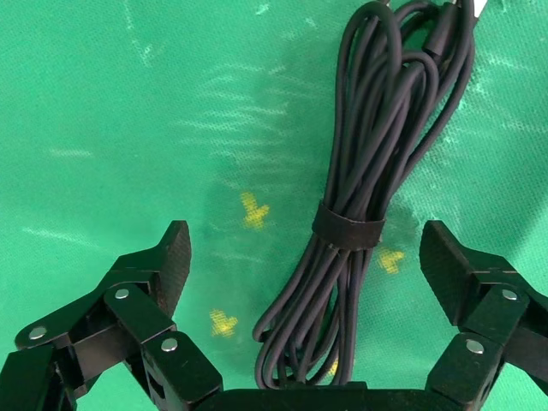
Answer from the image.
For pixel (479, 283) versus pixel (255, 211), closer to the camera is pixel (479, 283).
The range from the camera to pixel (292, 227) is 16.0cm.
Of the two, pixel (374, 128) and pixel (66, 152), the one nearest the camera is pixel (374, 128).
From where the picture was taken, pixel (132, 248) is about 17.3cm away.
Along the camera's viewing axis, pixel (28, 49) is 15.3cm out.
